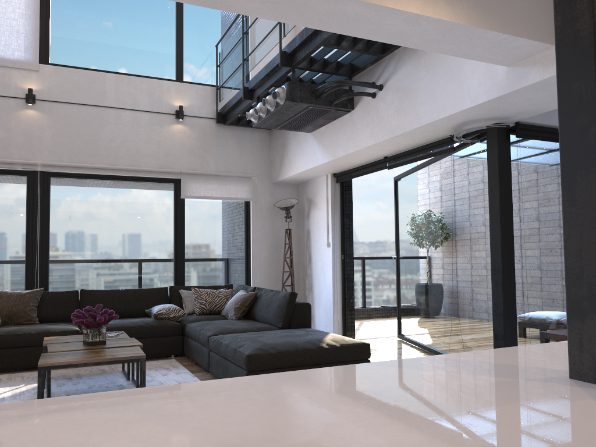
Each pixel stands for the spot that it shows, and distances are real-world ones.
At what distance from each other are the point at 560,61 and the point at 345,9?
1.61 metres

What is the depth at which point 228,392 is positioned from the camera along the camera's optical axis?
3.46 ft

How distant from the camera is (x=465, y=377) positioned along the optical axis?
45.8 inches

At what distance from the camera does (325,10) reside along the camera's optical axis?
101 inches

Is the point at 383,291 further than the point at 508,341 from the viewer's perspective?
Yes

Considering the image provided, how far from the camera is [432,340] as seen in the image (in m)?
5.47

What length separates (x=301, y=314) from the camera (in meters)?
4.80

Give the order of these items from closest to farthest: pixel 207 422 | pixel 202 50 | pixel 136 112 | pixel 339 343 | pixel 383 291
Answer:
pixel 207 422
pixel 339 343
pixel 136 112
pixel 202 50
pixel 383 291

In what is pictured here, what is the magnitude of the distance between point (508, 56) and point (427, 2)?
846mm

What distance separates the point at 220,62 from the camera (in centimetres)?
672

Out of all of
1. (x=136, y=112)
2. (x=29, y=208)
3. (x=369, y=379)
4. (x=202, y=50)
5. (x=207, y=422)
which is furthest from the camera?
(x=202, y=50)

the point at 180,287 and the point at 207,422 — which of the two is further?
the point at 180,287

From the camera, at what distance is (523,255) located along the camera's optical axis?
4198 millimetres

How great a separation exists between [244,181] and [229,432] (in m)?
6.26

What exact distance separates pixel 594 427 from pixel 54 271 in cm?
617

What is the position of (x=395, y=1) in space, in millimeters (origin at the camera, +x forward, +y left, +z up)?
(2569, -485, 1145)

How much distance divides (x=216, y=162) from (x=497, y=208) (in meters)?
3.89

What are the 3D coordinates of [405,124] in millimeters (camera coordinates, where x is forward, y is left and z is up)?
(4361, -912, 906)

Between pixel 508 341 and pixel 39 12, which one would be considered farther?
pixel 39 12

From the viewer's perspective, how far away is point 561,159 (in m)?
1.17

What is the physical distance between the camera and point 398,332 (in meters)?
6.50

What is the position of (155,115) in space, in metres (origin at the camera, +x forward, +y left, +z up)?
(6.53, 1.80, 1.47)

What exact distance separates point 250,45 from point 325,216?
2.21 meters
